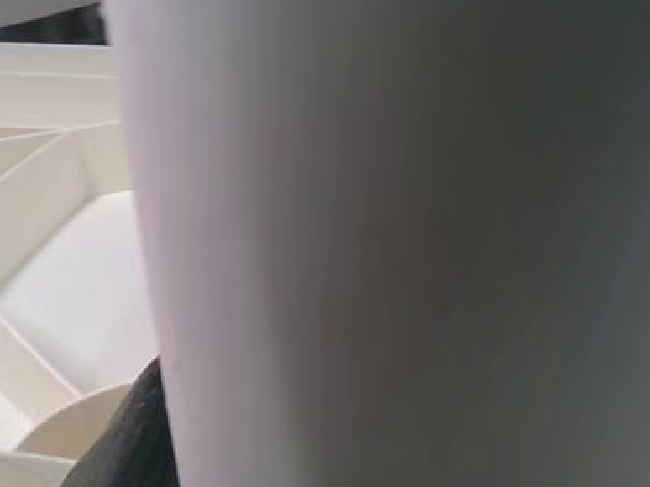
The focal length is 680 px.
Estimate how far from the lens point [121, 422] is. Answer in m. Roughly is fine. Answer: It's about 0.07 meters away.
Looking at this photo, what's the depth of point [252, 200], in m? Roughly is fine. Answer: The camera is 0.05 meters from point [252, 200].
Guess how far point [368, 193] is from the lens. Answer in m. Roughly is fine. Answer: Roughly 0.05 meters.
depth from camera for point [388, 4]
Answer in m. Roughly is fine. Answer: 0.04 meters from the camera.
